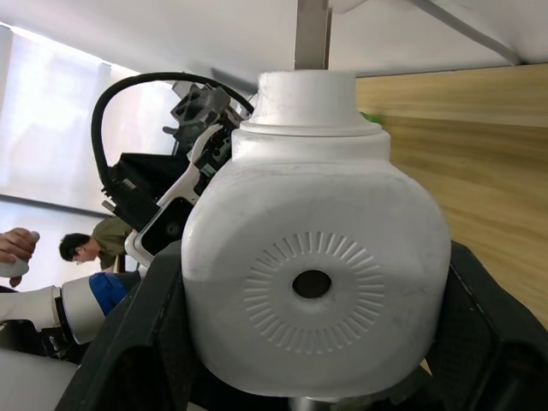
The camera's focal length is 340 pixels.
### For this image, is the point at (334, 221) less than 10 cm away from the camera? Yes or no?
yes

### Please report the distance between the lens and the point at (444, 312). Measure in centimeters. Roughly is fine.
approx. 8 cm

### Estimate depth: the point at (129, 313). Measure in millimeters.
approx. 62 mm

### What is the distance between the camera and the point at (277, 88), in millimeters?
approx. 73 mm

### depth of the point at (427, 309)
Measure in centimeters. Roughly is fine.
approx. 7 cm

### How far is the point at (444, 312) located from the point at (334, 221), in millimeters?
approx. 35 mm

